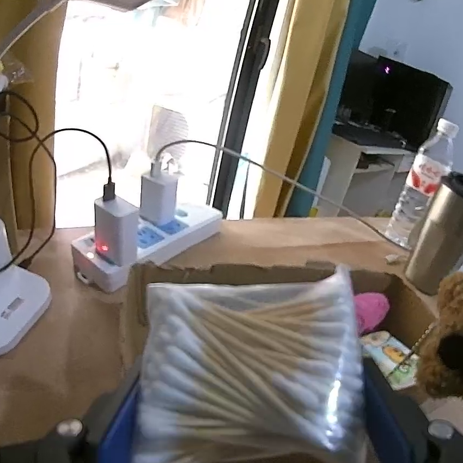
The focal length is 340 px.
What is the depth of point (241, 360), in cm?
9.8
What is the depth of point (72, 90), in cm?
148.6
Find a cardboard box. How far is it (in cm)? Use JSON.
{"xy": [407, 320], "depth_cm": 30.9}
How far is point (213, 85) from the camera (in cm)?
142.9
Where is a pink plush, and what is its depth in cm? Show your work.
Pixel: (371, 305)
Endpoints: (370, 292), (375, 328)
Apparent size = √((375 − 370)² + (328 − 292)²) = 36 px
Real size ≈ 3.4 cm
Depth = focal length × real size / apparent size = 340 × 3.4 / 36 = 32.1 cm
